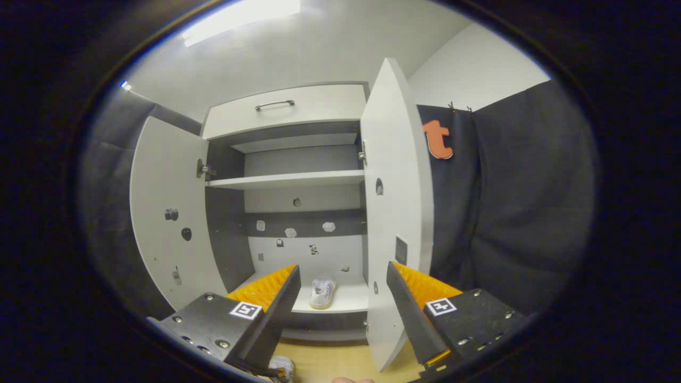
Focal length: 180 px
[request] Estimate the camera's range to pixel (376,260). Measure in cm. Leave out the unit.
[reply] 31.7
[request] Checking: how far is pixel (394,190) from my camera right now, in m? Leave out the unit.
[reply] 0.216
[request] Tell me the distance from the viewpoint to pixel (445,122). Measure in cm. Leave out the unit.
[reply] 91.1
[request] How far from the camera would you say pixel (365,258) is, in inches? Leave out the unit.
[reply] 23.8
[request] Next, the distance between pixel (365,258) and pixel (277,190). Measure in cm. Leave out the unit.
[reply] 47.7
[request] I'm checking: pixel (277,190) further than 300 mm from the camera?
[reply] Yes.
